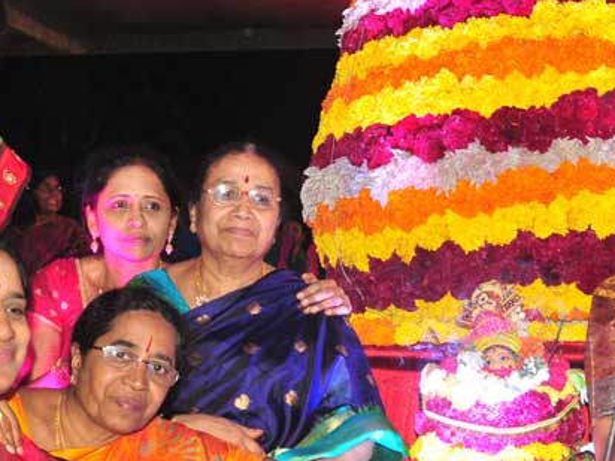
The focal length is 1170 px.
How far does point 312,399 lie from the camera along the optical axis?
9.69 feet

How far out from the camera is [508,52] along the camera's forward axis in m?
3.94

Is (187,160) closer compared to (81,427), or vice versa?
(81,427)

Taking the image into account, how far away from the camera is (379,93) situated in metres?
4.20

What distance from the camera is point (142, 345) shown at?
8.59 feet

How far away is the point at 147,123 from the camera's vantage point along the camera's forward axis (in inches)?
387

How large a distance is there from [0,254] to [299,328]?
104 cm

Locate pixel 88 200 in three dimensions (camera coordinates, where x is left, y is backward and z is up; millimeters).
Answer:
(641, -3454, 87)

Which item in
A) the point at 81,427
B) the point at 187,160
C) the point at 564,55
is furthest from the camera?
the point at 187,160

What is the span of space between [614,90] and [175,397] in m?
1.83

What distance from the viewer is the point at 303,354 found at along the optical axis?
298 centimetres

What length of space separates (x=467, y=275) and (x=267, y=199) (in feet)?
3.64

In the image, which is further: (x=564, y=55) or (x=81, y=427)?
(x=564, y=55)

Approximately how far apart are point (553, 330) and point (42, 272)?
5.29 ft

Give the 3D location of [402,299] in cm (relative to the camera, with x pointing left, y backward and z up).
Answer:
(-34, -418, -25)

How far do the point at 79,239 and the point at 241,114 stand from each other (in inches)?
204

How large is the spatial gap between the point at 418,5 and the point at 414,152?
548mm

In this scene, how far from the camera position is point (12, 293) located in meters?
2.16

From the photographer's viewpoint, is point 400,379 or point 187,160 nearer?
point 400,379

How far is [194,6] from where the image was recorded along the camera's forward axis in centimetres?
930

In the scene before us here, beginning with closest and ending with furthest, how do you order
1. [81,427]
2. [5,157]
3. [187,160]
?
1. [81,427]
2. [5,157]
3. [187,160]

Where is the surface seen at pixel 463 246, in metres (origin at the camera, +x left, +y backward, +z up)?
(-0.53, -3.94, -0.06)

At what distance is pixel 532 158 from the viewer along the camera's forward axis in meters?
3.84
